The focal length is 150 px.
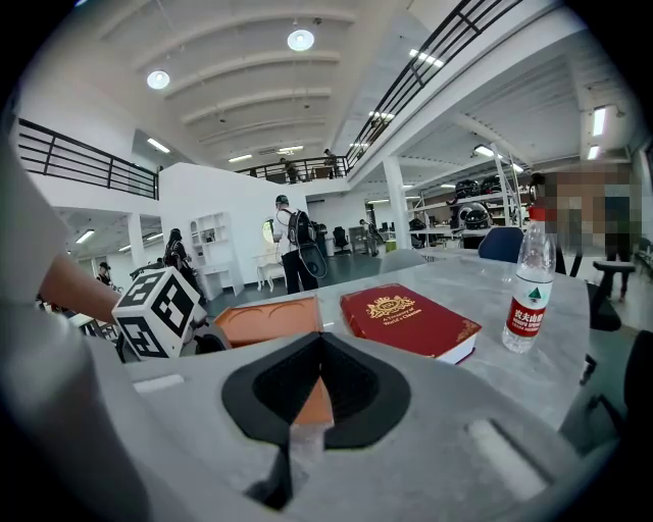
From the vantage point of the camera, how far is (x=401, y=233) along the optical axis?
2.952 m

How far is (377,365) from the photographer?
6.3cm

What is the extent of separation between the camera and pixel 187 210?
9.592 ft

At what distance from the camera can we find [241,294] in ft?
10.014

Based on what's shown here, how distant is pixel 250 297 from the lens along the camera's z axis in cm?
281.1

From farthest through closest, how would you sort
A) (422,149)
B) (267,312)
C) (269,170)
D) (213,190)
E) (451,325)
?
(269,170) > (213,190) > (422,149) > (267,312) > (451,325)

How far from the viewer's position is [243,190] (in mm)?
3221

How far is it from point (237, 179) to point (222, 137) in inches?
134.89

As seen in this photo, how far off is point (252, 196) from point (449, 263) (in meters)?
3.808

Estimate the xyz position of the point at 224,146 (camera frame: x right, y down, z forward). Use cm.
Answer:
(-386.9, -437.3, 458.9)

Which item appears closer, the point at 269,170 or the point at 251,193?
the point at 251,193

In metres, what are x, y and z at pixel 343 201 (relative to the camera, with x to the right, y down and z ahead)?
(0.655, -2.003, 5.181)

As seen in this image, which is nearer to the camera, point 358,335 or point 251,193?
point 358,335

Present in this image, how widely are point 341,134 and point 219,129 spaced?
14.242ft

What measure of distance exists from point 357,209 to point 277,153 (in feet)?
12.370

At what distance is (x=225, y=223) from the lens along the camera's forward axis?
10.302ft

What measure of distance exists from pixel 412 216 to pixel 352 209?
262.9cm

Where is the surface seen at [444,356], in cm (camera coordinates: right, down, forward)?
(16.2, 13.3, 15.7)

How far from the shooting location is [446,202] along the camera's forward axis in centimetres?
182.9

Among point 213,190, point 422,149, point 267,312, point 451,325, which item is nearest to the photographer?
point 451,325

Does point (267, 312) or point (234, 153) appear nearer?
point (267, 312)

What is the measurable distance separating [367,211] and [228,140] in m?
6.069

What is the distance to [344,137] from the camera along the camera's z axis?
4.464 metres
